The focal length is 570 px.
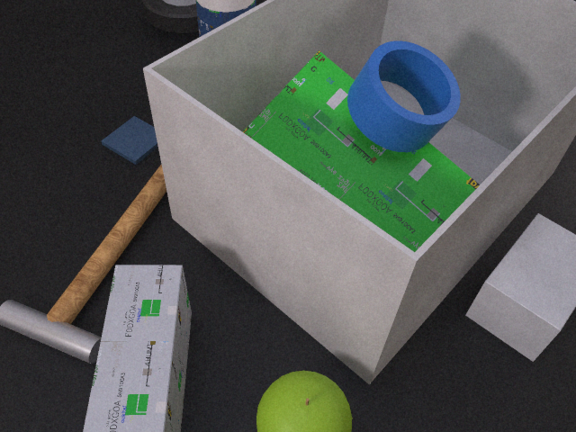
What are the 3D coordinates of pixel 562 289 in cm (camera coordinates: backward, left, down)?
(-56.3, -27.0, 7.2)

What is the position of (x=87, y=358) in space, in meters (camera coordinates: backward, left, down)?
(-0.555, 0.194, 0.138)

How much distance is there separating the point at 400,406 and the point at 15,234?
47.0 centimetres

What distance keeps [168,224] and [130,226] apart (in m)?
0.05

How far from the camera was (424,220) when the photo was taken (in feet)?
1.84

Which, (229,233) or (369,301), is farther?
(229,233)

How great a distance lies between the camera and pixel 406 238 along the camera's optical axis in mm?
560

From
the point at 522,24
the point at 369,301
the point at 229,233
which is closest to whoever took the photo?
the point at 369,301

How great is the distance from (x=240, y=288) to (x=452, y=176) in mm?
254

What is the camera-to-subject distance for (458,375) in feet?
1.90

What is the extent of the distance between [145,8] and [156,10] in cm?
3.0

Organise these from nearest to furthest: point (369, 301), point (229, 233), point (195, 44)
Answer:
point (369, 301) → point (195, 44) → point (229, 233)

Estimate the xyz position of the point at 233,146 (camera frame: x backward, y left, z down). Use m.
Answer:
(-0.483, 0.046, -0.059)

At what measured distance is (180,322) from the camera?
0.53 metres

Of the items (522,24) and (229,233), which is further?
(522,24)

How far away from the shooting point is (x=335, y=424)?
1.553 feet

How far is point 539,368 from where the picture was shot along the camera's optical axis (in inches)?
23.08

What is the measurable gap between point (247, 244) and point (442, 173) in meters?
0.21

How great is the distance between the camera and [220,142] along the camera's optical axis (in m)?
0.49

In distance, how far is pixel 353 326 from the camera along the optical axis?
0.52 m

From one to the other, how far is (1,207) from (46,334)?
20.9cm

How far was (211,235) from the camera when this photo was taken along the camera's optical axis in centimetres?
63.3

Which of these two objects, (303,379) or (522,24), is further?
(522,24)
